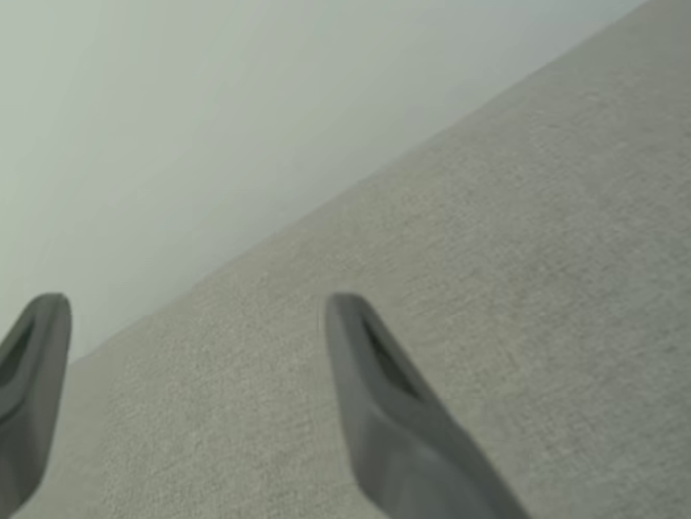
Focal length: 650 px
the spot at pixel x=249, y=281 observed depth: 444 mm
the spot at pixel x=461, y=282 observed depth: 320 mm
closer to camera (the spot at pixel x=132, y=265 vs the spot at pixel x=628, y=137): the spot at pixel x=628, y=137
relative depth the spot at pixel x=141, y=279 wrt the spot at pixel x=687, y=316: 444 mm
estimated depth of the spot at pixel x=199, y=191: 651 mm
estimated 3D distance, the spot at pixel x=199, y=191 to the spot at pixel x=628, y=137: 417 mm
